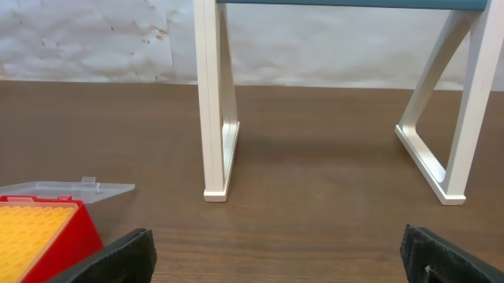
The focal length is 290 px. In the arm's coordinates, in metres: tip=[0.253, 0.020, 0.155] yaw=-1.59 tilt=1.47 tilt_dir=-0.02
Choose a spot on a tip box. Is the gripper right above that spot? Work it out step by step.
Tip box: at (34, 234)
Going straight down, the gripper lands: below the image
Error right in the image ≈ -0.201 m
Error up in the image ≈ 0.085 m
Image right, in the arm's axes = (cos(yaw), sin(yaw)) = (cos(-1.59), sin(-1.59)) = (-0.019, -1.000)
Image up, in the arm's axes = (-sin(yaw), cos(yaw)) = (1.000, -0.019)
Move = error right · image right + error up · image up = -0.201 · (-0.019, -1.000) + 0.085 · (1.000, -0.019) = (0.089, 0.199) m
Goal = tip + move = (0.253, 0.020) + (0.089, 0.199) = (0.342, 0.219) m
Length of the move = √(0.089² + 0.199²) = 0.218 m
Lined up (within 0.02 m)? 0.218 ≥ 0.02, so no
